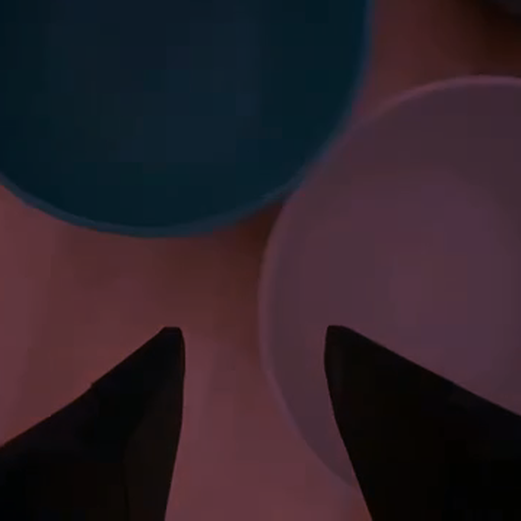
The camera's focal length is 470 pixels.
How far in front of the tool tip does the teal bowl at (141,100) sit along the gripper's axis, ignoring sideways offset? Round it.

About 0.12 meters.

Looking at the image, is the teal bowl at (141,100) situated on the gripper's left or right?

Left.

